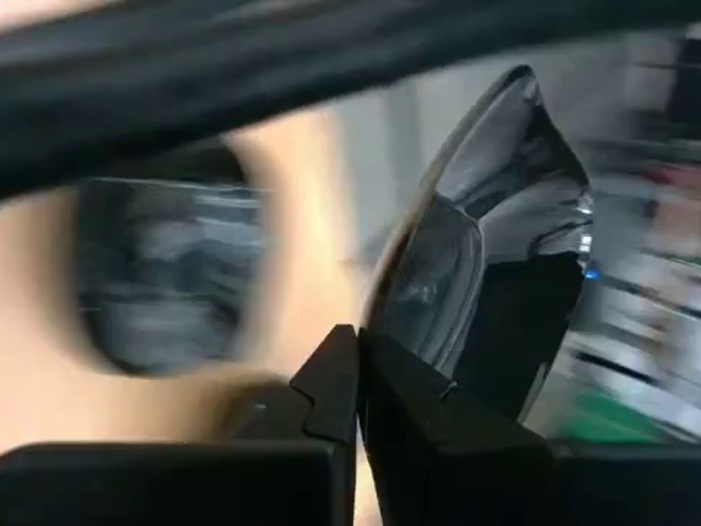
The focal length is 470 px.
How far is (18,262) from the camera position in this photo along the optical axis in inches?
10.75

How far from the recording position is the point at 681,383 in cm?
335.4

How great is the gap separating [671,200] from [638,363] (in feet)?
3.743

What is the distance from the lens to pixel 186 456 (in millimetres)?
34

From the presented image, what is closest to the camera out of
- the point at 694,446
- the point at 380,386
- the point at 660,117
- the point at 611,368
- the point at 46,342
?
the point at 694,446

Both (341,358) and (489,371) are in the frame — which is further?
(489,371)

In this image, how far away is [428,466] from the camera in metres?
0.061

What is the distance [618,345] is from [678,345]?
0.345m

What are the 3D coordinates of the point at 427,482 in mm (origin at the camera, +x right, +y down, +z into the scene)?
(10, 28, 61)

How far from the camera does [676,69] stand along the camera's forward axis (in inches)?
122.83

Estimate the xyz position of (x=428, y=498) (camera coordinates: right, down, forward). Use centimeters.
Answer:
(1.0, 3.0, 6.1)

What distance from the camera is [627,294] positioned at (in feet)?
11.162

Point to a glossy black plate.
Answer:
(487, 250)

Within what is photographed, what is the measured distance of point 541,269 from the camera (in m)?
0.145

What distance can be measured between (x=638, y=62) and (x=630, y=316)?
1.694 meters

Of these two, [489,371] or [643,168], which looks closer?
[489,371]

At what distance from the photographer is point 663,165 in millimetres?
3202

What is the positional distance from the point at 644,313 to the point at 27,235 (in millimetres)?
3827
